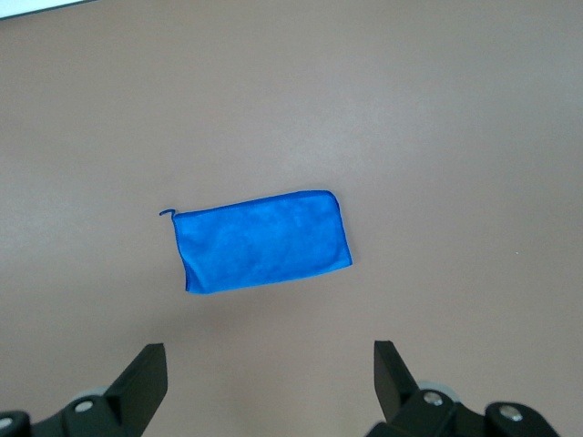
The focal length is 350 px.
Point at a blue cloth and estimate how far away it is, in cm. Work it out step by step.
Location: (286, 237)
Edge pixels: (180, 253), (341, 226)
Span in pixels = √((341 − 180)² + (253 − 226)²) = 163 px
True span ≈ 28.7 cm
Distance = focal length × true span ÷ span in pixels = 350 × 28.7 ÷ 163 = 61.6 cm
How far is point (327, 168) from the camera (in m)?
0.611
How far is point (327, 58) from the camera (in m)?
0.592
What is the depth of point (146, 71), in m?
0.587
